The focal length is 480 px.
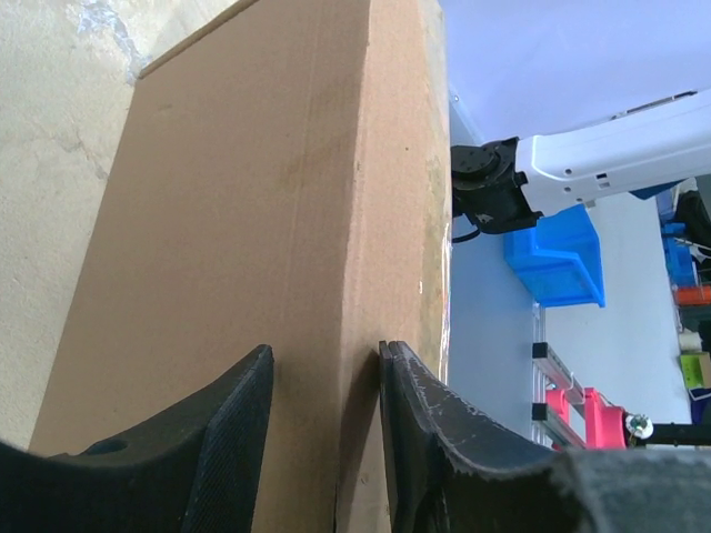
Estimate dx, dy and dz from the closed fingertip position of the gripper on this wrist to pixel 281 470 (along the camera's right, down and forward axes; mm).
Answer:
(-14, 34, -10)

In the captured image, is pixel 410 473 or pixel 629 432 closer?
pixel 410 473

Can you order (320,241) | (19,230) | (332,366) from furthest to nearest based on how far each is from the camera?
(19,230)
(320,241)
(332,366)

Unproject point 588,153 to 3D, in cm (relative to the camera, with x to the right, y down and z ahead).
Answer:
(19.9, -9.6, 40.6)

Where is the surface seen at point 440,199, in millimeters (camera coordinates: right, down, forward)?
(37, -29, 206)

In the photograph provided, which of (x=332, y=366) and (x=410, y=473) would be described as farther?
(x=332, y=366)

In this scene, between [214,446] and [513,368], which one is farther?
[513,368]

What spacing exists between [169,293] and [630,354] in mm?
2845

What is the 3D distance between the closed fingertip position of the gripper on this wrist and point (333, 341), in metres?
0.007

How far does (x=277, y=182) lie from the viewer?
0.611 feet

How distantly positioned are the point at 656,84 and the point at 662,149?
1.324 ft

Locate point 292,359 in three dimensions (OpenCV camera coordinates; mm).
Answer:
(-20, 29, 150)

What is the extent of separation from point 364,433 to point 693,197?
3586 mm

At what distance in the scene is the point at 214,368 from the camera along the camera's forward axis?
0.564 ft

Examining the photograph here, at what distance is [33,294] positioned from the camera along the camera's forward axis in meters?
0.24

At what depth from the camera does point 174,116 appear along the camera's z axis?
26.0cm

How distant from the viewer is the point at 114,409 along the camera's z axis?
19.9 cm

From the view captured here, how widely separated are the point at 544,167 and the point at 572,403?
726 mm

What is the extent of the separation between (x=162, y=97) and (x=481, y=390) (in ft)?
1.79

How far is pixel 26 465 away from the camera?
39mm

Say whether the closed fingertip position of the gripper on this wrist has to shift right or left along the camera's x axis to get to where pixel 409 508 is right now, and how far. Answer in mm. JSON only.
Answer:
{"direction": "right", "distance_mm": 17}

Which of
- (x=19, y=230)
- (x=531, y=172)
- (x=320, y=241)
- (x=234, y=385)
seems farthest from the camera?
(x=531, y=172)

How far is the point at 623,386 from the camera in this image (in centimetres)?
247.1

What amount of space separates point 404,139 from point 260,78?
8.1 cm

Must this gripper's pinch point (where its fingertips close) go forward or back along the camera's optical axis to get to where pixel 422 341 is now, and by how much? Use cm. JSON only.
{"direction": "forward", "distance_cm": 2.4}

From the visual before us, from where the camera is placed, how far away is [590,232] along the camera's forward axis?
916 mm

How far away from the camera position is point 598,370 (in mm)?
2539
